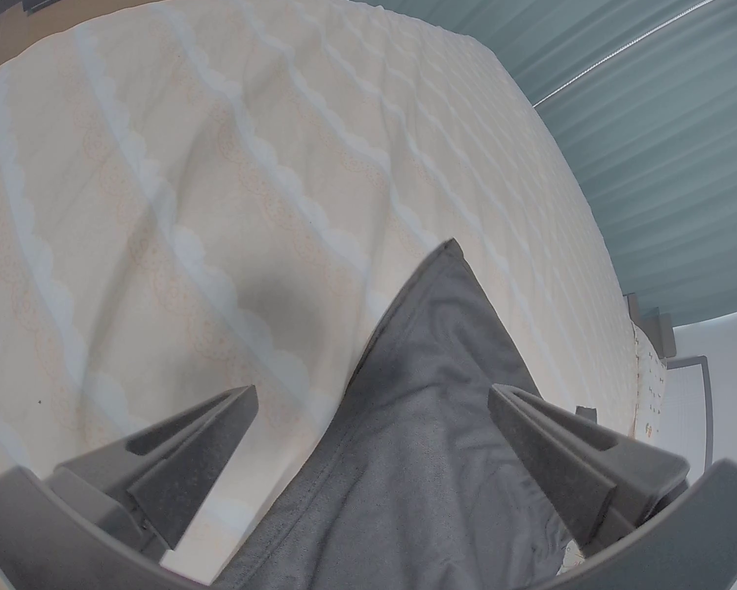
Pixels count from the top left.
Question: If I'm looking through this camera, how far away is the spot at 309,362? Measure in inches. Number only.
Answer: 5.4

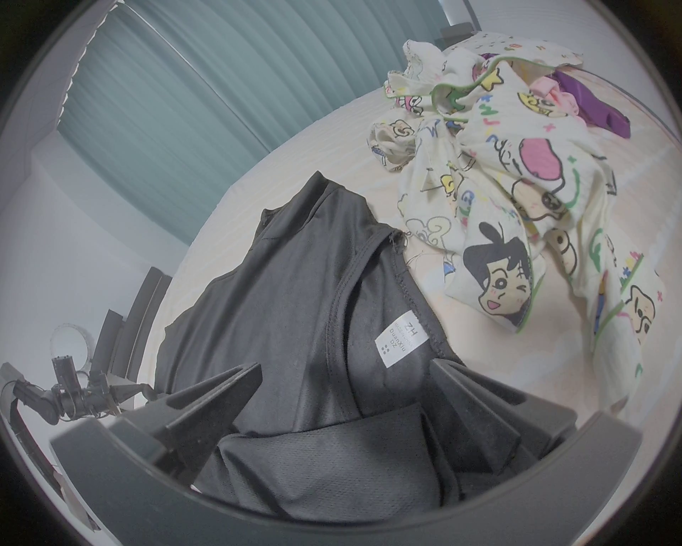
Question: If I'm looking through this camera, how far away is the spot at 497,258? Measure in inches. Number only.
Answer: 2.8

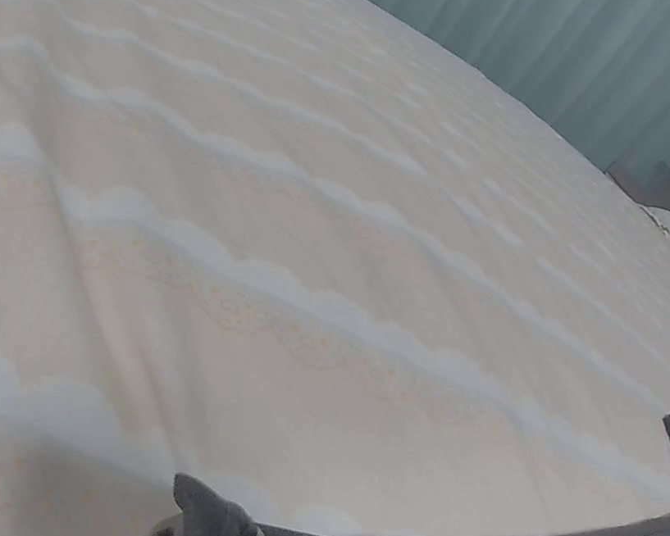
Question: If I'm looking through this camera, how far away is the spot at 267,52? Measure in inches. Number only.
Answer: 12.5

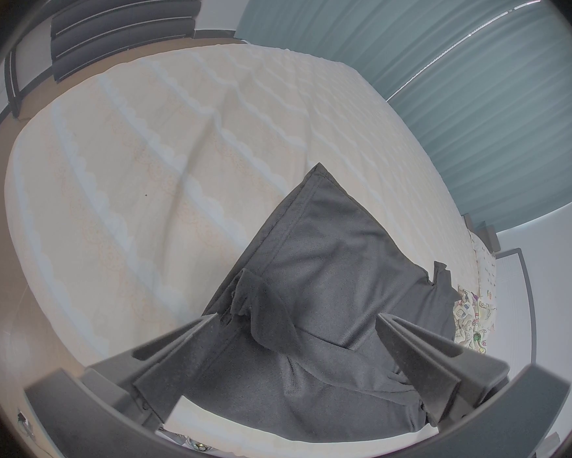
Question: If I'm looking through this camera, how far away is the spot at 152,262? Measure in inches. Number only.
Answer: 4.3

